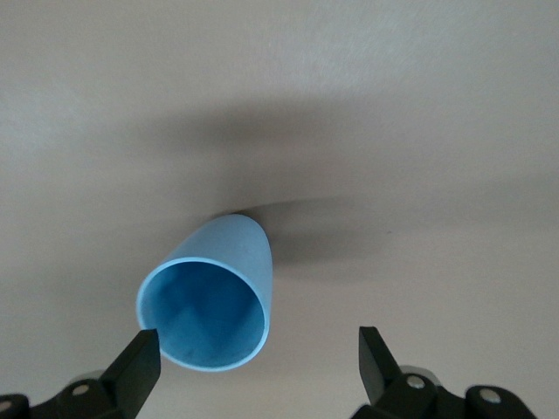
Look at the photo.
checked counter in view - no
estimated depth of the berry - not in frame
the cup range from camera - 10 inches
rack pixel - not in view
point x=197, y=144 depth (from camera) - 11 inches
